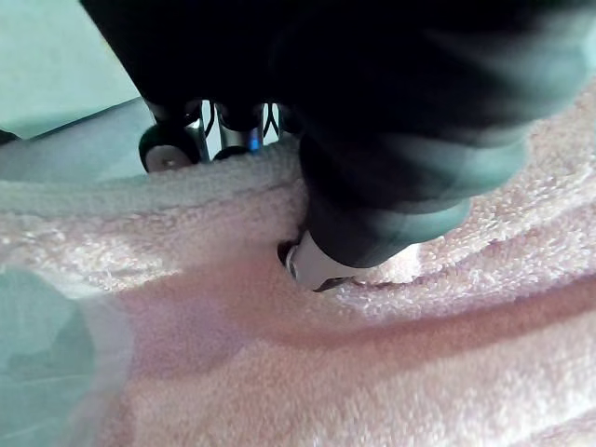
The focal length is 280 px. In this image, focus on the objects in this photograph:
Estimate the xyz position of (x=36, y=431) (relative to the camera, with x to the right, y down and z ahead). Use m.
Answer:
(-0.135, 0.100, 0.139)

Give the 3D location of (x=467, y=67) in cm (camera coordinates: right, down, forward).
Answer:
(2.5, -2.5, 4.4)

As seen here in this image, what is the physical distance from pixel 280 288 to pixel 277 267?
11mm

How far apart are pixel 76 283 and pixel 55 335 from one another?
3.3 cm

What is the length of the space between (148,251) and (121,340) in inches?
2.13

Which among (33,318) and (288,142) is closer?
(288,142)

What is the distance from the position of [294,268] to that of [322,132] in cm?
6.7

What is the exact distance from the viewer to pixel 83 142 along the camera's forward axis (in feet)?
0.544

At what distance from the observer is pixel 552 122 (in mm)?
111

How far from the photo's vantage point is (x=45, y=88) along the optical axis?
0.148 metres

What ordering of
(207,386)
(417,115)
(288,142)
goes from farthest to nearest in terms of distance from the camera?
(207,386) → (288,142) → (417,115)

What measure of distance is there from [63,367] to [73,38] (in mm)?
162

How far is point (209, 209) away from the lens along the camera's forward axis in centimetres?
12.5

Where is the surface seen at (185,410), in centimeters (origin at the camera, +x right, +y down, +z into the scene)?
(-5.7, 8.5, 13.6)

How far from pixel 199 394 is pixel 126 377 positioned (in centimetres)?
4.1

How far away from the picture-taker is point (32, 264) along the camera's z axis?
138 millimetres

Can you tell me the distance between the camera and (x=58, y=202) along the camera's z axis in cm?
13.2

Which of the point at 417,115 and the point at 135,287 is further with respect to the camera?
the point at 135,287

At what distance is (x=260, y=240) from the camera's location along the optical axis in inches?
5.26

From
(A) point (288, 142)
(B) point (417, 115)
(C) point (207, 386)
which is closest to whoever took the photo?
(B) point (417, 115)

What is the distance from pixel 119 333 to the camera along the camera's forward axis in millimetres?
150

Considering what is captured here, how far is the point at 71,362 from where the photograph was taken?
5.85 inches

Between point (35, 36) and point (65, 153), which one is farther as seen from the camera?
point (65, 153)
